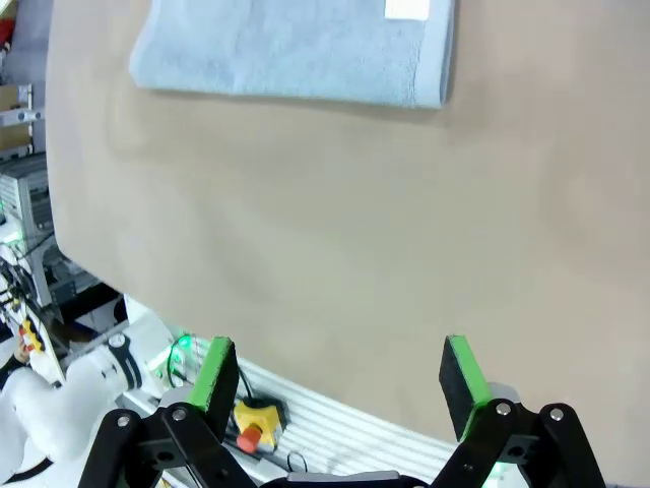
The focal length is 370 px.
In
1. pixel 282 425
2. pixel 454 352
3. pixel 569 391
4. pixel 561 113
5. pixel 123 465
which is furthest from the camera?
pixel 282 425

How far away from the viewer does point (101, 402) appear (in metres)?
0.57

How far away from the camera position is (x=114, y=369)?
615 mm

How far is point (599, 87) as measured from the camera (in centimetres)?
19.4

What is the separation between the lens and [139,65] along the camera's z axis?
381mm

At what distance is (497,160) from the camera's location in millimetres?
250

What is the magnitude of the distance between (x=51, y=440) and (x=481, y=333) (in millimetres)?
651

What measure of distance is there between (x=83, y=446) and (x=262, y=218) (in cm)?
53.4

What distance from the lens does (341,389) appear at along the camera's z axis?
39.2 cm

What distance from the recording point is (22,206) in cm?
109.7

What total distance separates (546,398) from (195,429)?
1.054ft

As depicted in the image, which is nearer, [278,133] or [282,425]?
[278,133]

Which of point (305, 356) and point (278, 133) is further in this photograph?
point (305, 356)

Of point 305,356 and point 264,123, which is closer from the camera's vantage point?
point 264,123

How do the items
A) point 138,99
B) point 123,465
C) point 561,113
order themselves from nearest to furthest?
1. point 123,465
2. point 561,113
3. point 138,99

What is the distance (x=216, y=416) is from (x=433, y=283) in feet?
0.78

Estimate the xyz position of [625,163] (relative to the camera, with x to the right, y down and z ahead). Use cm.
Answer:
(22.0, -6.6, 20.2)

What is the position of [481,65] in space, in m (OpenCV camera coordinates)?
(0.116, -0.139, 0.233)

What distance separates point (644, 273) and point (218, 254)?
1.397ft

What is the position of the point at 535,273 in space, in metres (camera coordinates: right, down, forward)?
(0.166, 0.017, 0.260)

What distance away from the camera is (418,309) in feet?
1.04

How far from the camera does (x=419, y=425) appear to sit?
0.36 m

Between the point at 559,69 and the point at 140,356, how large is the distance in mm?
796
